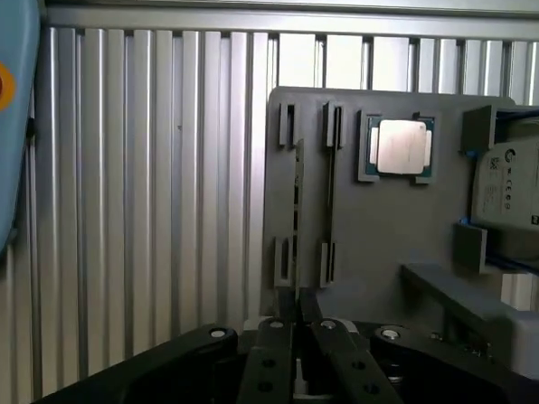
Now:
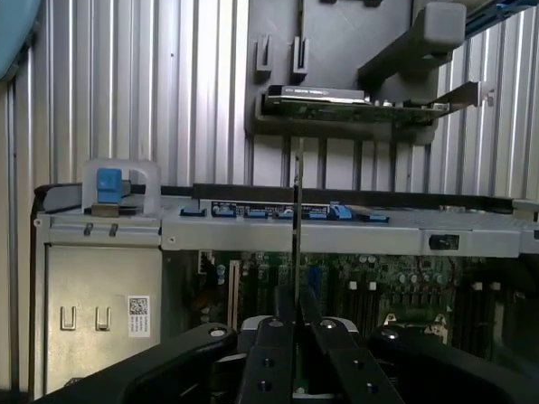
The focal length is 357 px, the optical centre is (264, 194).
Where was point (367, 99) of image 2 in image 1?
hidden
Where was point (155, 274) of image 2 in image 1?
out of view
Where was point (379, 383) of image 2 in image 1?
on the gripper
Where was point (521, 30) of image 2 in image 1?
out of view
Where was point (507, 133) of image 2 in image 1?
out of view
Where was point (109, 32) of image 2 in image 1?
[99, 226]
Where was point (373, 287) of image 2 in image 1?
out of view
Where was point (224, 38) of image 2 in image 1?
[235, 229]
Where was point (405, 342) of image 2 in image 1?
on the gripper
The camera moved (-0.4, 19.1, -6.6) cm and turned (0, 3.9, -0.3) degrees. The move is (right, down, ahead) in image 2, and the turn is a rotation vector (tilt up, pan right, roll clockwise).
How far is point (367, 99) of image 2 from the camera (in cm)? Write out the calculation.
Match in image 1: hidden, so can't triangulate
Depth by eye ≈ 30.7 cm
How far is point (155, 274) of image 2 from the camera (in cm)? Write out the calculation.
Match in image 1: out of view, so can't triangulate
Depth by eye ≈ 21.1 cm
